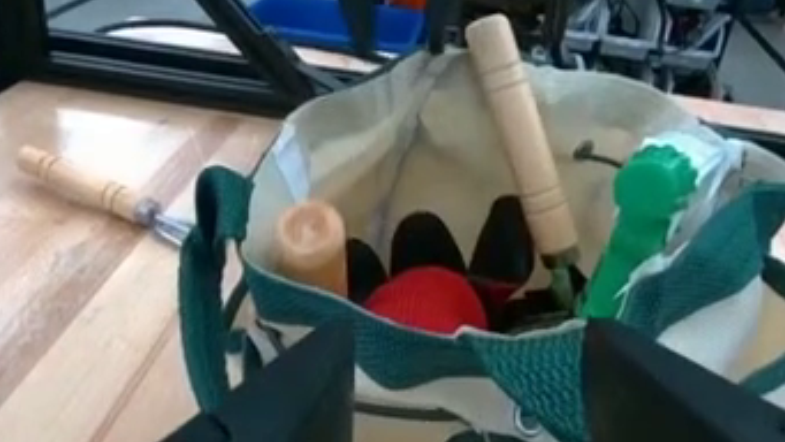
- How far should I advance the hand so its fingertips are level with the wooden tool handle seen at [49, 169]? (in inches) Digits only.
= 12.5
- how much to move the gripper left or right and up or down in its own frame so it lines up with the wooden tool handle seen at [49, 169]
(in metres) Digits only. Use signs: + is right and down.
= [-0.211, 0.068]
